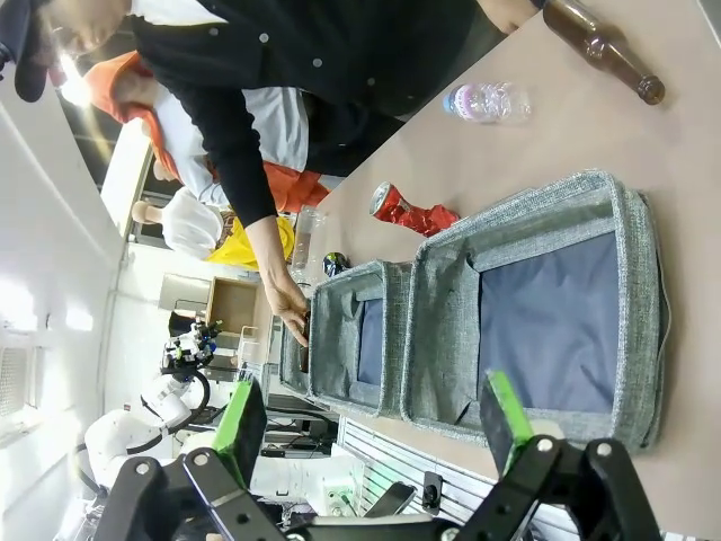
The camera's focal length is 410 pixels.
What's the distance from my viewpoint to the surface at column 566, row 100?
approximately 38.9 cm
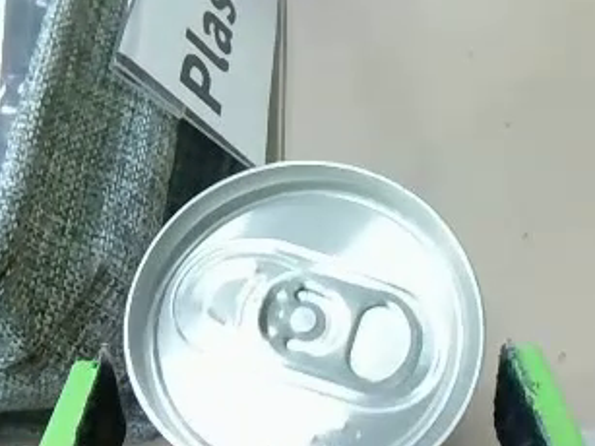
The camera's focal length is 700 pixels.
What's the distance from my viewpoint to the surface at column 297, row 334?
approximately 9.6 cm
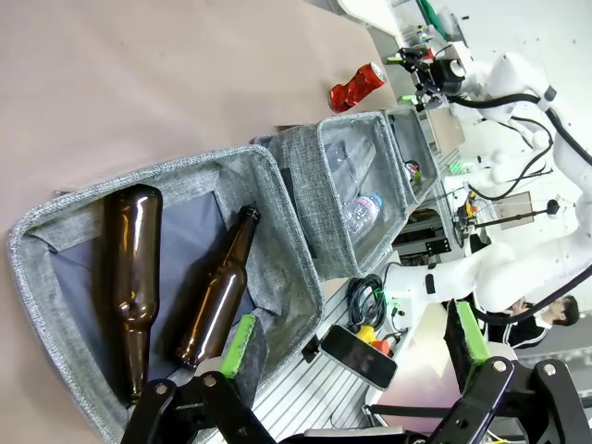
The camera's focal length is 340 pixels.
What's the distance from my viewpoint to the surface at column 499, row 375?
approximately 8.5 cm
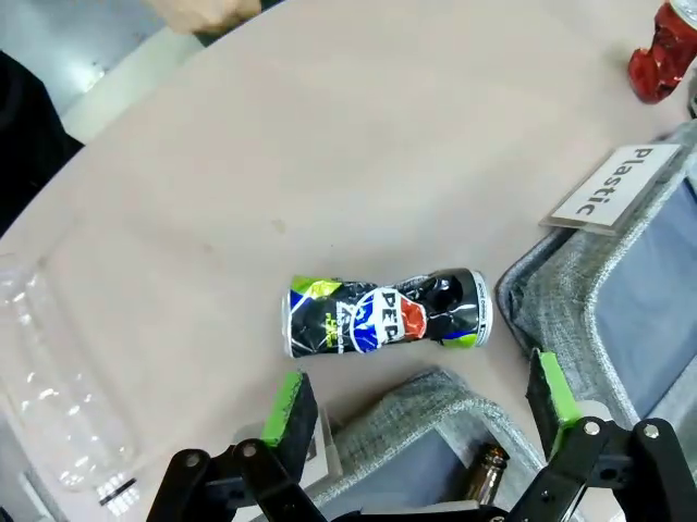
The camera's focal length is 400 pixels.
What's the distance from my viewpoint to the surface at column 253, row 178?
approximately 29.9 cm
